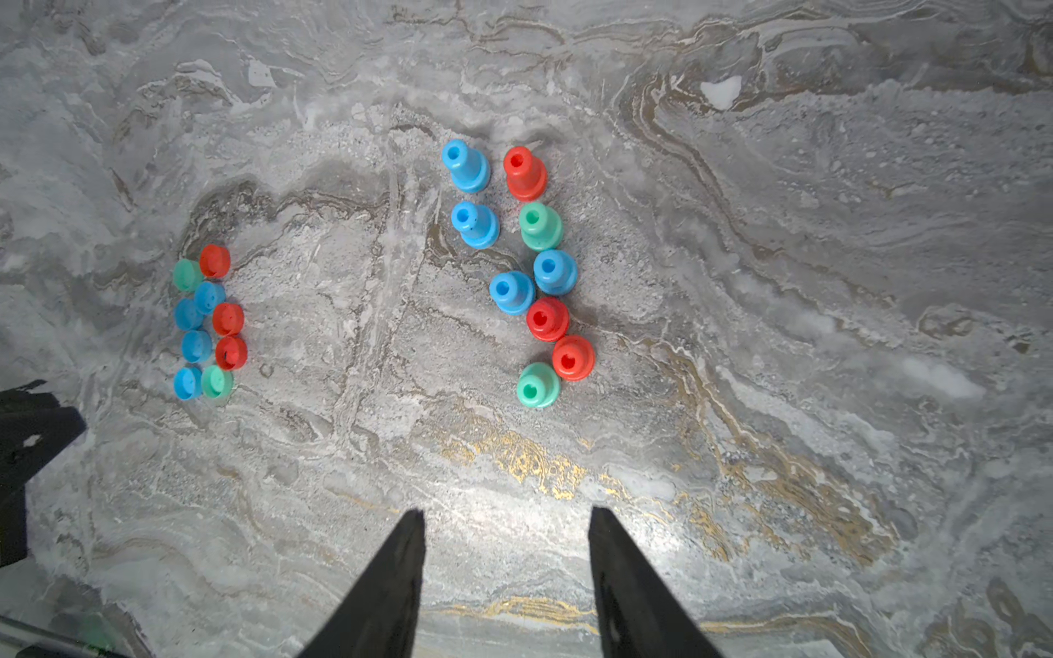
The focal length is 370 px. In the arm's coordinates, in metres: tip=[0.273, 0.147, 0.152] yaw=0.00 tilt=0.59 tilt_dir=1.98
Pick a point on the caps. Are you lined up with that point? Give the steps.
Caps: pixel (197, 345)
Spot straight below the gripper: (570, 424)
Error right in the image ≈ -0.318 m
Error up in the image ≈ 0.044 m
Image right, in the arm's axes = (cos(yaw), sin(yaw)) = (cos(0.00), sin(0.00)) = (1.000, 0.000)
Image up, in the arm's axes = (-sin(yaw), cos(yaw)) = (0.000, 1.000)
Move = error right × image right + error up × image up = -0.318 × (1.000, 0.000) + 0.044 × (0.000, 1.000) = (-0.318, 0.044) m
Goal = tip + move = (0.273, 0.147) + (-0.318, 0.044) = (-0.045, 0.191) m
Length of the move = √((-0.318)² + 0.044²) = 0.321 m
Lined up (within 0.02 m)? 0.321 ≥ 0.02, so no
